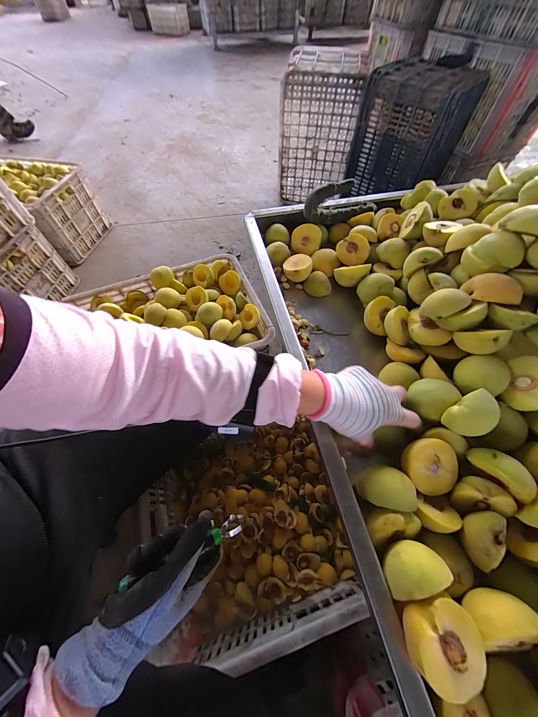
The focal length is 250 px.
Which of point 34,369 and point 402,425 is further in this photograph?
point 402,425

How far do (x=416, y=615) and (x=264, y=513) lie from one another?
1.023ft

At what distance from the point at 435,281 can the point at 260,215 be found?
1.268ft

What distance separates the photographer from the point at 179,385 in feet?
0.77

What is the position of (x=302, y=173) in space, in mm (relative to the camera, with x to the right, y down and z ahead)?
(167, -932, 1255)

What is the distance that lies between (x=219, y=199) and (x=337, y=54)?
771 mm

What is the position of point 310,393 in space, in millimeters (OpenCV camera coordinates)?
(44, 38, 270)

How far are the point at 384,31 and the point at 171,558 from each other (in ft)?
6.68

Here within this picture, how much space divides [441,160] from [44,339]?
1.47 meters

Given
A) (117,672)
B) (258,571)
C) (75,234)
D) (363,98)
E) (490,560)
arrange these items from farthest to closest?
1. (75,234)
2. (363,98)
3. (258,571)
4. (490,560)
5. (117,672)

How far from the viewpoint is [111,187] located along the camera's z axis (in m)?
1.47

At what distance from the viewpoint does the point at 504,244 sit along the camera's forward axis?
0.34m

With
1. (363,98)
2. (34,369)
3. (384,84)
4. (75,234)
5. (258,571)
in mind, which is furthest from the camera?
(75,234)

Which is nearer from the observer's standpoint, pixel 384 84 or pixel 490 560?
pixel 490 560

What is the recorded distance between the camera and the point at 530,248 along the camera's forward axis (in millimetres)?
341

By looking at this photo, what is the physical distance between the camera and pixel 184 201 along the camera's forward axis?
1.45 m

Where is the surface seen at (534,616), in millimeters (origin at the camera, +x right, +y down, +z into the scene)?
(242, 236, 227)

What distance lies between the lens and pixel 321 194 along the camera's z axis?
51.3 cm

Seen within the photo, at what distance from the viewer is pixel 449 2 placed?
967 millimetres

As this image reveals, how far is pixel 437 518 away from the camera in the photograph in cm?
27.7

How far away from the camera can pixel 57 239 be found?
104.5 cm

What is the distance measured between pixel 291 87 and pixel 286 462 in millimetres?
1394

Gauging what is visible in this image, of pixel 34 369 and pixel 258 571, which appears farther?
pixel 258 571
